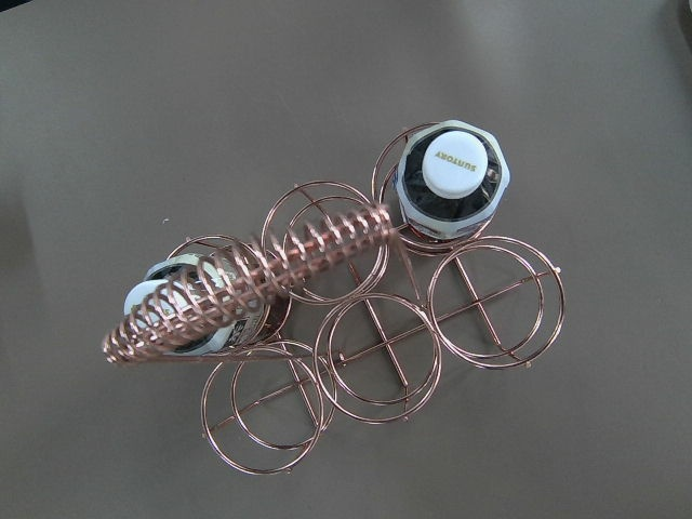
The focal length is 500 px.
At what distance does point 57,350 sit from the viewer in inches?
19.33

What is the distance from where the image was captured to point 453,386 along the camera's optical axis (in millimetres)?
441

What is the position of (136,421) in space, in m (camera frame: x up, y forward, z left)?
(-0.150, 0.476, 0.198)

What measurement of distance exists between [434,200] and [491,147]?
0.043m

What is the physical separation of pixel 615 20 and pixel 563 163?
0.451 ft

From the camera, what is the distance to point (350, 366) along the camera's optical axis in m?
0.454

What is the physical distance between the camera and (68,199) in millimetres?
501

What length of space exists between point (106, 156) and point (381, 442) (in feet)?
1.251

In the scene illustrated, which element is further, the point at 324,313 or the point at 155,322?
the point at 324,313

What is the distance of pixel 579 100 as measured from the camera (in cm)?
44.4

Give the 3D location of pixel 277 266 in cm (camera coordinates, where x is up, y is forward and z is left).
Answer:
(-0.1, 14.2, 1.9)

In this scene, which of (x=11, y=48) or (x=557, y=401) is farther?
(x=11, y=48)

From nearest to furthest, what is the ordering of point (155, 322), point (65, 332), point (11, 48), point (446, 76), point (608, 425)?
1. point (155, 322)
2. point (608, 425)
3. point (446, 76)
4. point (65, 332)
5. point (11, 48)

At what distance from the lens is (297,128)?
47.5cm

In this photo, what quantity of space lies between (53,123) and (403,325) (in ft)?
1.329

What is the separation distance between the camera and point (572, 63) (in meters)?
0.447

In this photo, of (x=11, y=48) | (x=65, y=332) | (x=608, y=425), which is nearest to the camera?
(x=608, y=425)

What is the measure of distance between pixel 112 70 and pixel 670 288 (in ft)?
1.831

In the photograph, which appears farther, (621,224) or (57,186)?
(57,186)

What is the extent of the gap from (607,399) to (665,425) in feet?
0.165

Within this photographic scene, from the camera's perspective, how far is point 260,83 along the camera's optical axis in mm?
483

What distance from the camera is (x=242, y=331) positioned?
0.328 m

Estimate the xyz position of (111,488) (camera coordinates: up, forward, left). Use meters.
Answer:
(-0.214, 0.474, 0.222)
